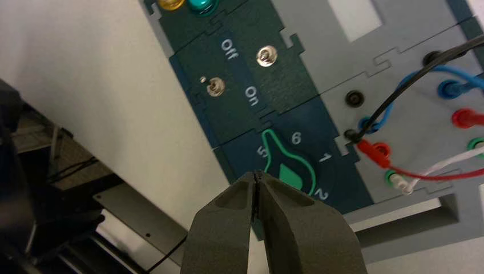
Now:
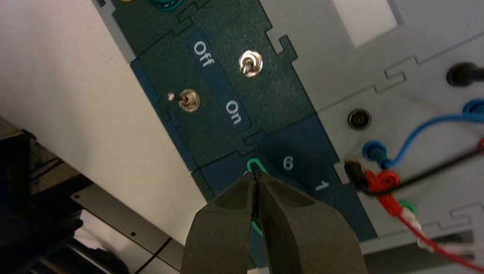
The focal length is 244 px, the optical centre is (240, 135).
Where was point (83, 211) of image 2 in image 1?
[104, 210]
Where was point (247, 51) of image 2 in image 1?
[264, 46]
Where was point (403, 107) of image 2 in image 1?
[390, 87]
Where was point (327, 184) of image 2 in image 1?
[330, 156]
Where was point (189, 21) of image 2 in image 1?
[219, 25]
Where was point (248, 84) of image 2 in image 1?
[264, 73]
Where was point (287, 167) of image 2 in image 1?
[295, 142]
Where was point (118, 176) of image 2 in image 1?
[142, 169]
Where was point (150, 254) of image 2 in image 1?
[163, 255]
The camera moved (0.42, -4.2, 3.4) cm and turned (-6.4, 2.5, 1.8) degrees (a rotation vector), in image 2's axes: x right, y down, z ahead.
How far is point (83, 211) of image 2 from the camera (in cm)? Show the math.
Match in image 1: (104, 210)
Lens distortion: small
Corrected for the turn = (104, 210) rotated by (6.4, -2.5, -1.8) degrees = (96, 187)
Shift in y = 187 - 211 = -24 px
Pixels from centre = 187 - 135 = 52 px
Depth = (focal length * move down - pixels from centre * move ahead) / shift = (244 * (-4.2) - 52 * 3.4) / (-24) = (-1024.8 - 176.8) / (-24) = -1201.6 / (-24) = 50.1 cm
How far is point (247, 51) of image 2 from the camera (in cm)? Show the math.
Match in image 1: (264, 46)
Lens distortion: small
Corrected for the turn = (264, 46) rotated by (6.4, -2.5, -1.8) degrees = (251, 13)
Shift in y = 13 - 51 = -38 px
Pixels from centre = 13 - 135 = -122 px
Depth = (focal length * move down - pixels from centre * move ahead) / shift = (244 * (-4.2) - (-122) * 3.4) / (-38) = (-1024.8 - (-414.8)) / (-38) = -610 / (-38) = 16.1 cm
